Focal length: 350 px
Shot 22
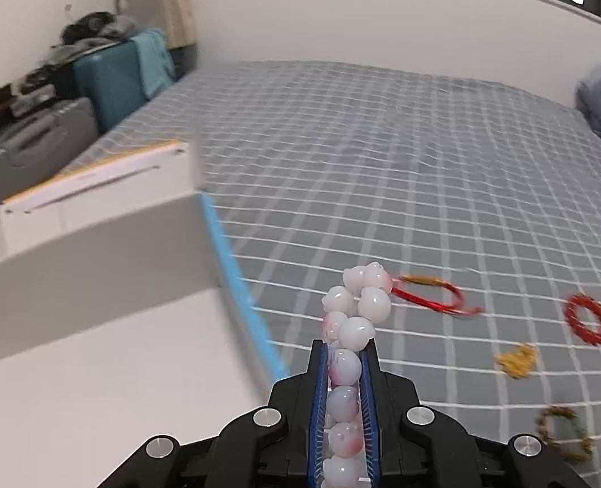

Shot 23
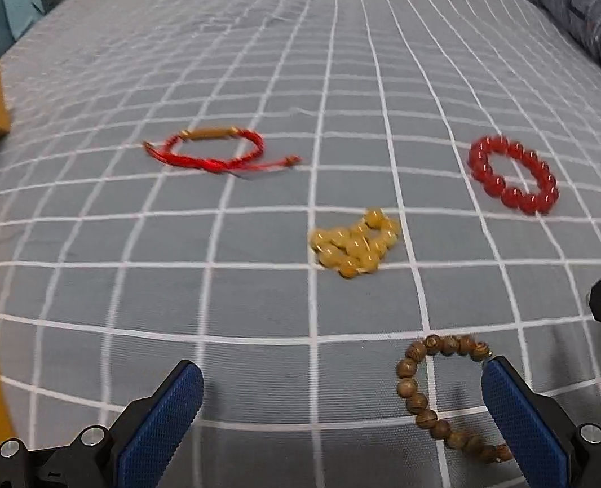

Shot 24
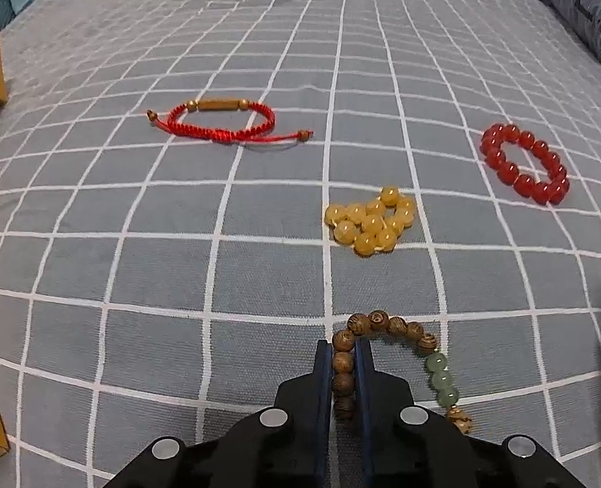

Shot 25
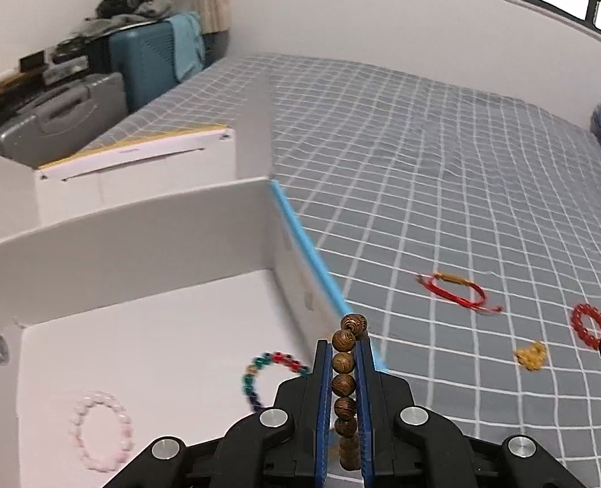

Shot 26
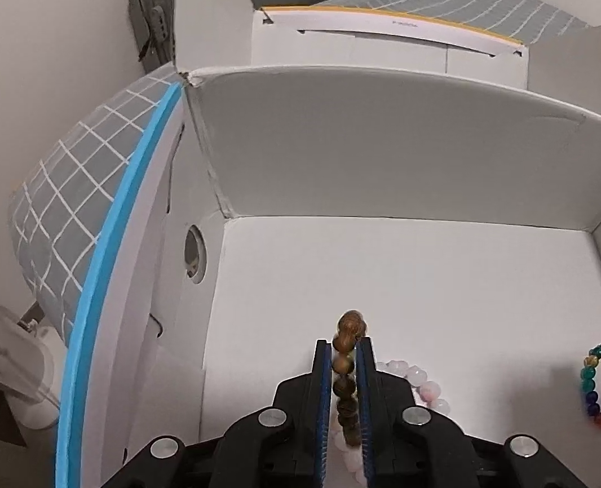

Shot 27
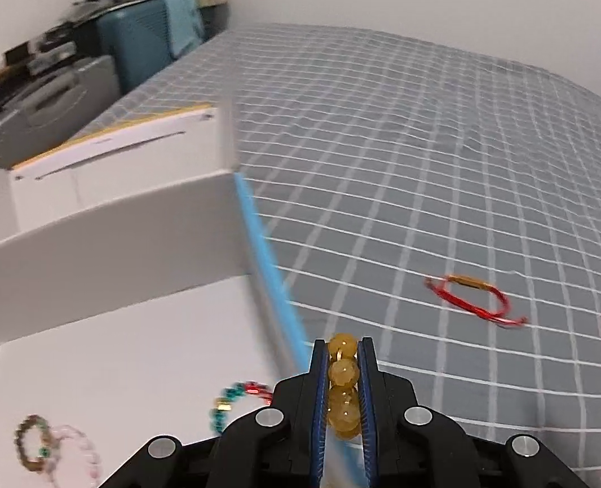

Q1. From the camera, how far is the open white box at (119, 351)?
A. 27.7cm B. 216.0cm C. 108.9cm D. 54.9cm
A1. A. 27.7cm

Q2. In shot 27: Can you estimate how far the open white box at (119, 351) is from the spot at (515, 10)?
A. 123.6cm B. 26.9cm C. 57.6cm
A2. A. 123.6cm

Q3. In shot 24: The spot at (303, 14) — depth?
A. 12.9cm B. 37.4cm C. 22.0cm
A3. B. 37.4cm

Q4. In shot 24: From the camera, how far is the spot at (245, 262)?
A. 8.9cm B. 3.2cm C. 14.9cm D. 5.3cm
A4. C. 14.9cm

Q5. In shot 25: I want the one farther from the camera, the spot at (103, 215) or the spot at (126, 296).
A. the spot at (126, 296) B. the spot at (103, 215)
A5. A. the spot at (126, 296)

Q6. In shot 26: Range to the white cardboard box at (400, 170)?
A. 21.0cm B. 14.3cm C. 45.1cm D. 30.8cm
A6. A. 21.0cm

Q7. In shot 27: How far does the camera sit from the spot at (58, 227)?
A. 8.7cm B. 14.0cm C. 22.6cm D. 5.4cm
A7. C. 22.6cm

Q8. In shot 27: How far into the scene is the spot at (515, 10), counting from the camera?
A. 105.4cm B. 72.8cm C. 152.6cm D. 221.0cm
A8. B. 72.8cm

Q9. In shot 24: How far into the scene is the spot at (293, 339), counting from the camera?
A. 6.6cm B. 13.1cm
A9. B. 13.1cm

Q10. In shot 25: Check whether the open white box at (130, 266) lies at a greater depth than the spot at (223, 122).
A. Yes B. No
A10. B. No

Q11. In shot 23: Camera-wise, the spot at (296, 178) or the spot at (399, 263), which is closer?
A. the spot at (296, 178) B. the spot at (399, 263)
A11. B. the spot at (399, 263)

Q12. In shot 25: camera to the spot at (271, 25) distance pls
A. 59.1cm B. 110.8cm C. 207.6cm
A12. B. 110.8cm

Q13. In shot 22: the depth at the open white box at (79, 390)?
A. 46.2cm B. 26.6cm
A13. B. 26.6cm

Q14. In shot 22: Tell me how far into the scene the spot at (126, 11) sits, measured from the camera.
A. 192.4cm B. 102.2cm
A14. B. 102.2cm

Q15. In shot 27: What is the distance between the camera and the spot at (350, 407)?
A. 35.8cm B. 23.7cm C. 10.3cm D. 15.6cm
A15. C. 10.3cm

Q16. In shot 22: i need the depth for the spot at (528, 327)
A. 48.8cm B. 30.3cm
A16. B. 30.3cm

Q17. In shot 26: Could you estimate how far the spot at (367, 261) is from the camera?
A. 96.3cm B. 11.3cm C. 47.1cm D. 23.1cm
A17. D. 23.1cm

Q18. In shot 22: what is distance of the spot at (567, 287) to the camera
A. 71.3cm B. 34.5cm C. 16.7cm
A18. B. 34.5cm

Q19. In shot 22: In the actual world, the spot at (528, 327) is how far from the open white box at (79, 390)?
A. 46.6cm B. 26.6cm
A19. A. 46.6cm

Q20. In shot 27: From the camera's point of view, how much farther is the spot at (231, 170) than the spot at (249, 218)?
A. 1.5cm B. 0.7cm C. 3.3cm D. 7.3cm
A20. C. 3.3cm

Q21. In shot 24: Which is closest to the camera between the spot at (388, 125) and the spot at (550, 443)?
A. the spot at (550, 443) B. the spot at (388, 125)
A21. A. the spot at (550, 443)

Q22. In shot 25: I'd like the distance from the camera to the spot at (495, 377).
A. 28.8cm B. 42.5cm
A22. A. 28.8cm

